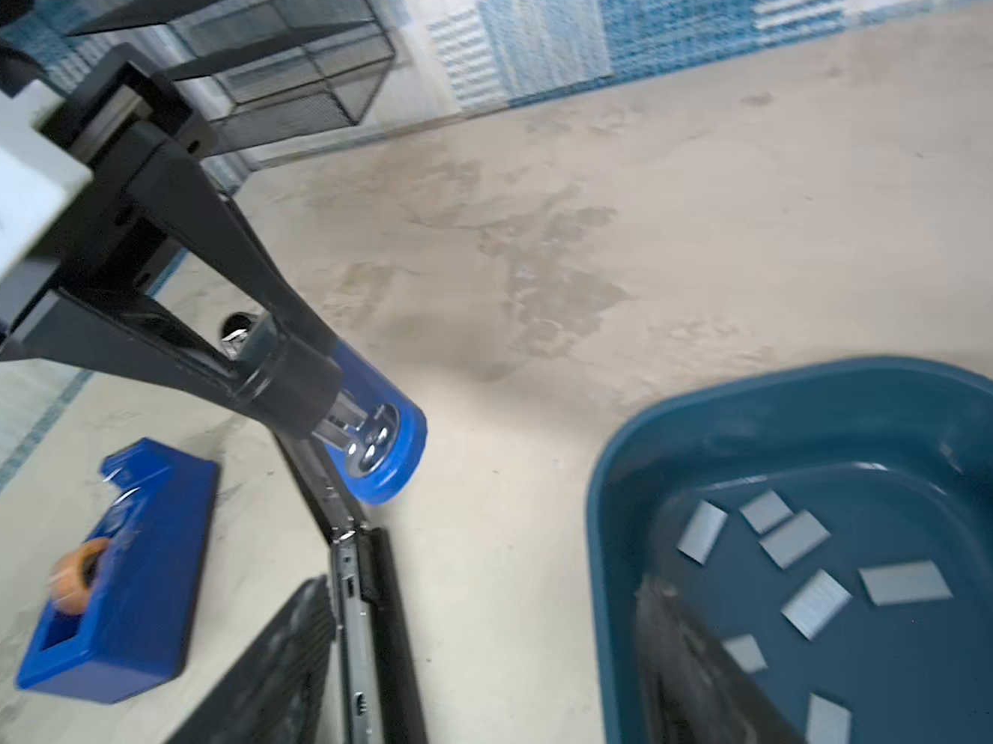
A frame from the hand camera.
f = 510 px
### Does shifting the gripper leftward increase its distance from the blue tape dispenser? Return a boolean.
false

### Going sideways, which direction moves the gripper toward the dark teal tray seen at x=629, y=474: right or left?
right

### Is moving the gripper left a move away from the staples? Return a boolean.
true

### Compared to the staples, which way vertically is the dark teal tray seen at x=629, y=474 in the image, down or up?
up

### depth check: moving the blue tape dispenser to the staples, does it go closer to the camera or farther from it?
closer

